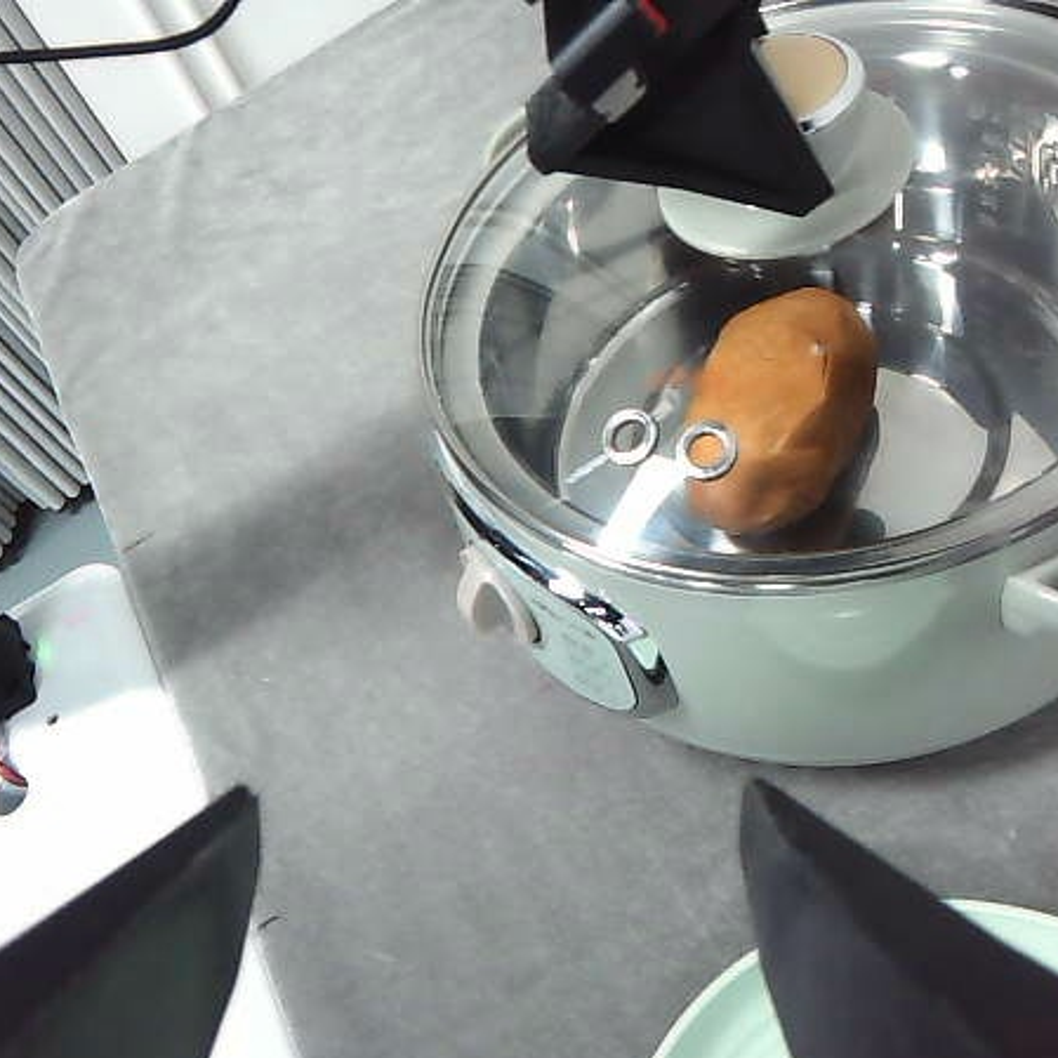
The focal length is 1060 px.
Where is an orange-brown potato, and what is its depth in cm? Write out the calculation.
Pixel: (788, 375)
Opposite edges: (738, 532), (819, 289)
Size in pixels = sqrt((819 - 738)**2 + (532 - 289)**2) = 256 px
True size ~ 8.7 cm
Distance = focal length * true size / size in pixels = 1060 * 8.7 / 256 = 36.0 cm
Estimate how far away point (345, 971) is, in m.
0.390
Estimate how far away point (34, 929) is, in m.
0.090
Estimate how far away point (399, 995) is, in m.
0.380
